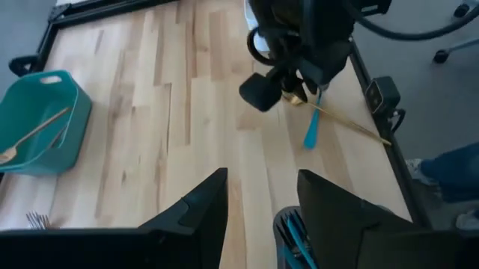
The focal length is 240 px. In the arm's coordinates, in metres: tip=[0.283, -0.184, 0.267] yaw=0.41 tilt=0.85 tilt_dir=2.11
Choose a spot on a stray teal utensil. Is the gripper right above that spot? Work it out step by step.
Stray teal utensil: pixel (311, 134)
Where the gripper would land: (275, 234)
Error right in the image ≈ 0.070 m
Error up in the image ≈ 0.160 m
Image right, in the arm's axes = (cos(yaw), sin(yaw)) = (cos(0.41), sin(0.41)) = (0.917, 0.399)
Image up, in the arm's axes = (-sin(yaw), cos(yaw)) = (-0.399, 0.917)
Move = error right × image right + error up × image up = 0.070 × (0.917, 0.399) + 0.160 × (-0.399, 0.917) = (0.000, 0.175) m
Target = tip + move = (0.283, -0.184) + (0.000, 0.175) = (0.283, -0.009) m
Distance to move = √(0.000² + 0.175²) = 0.175 m
Lined up (within 0.02 m)? 0.175 ≥ 0.02, so no
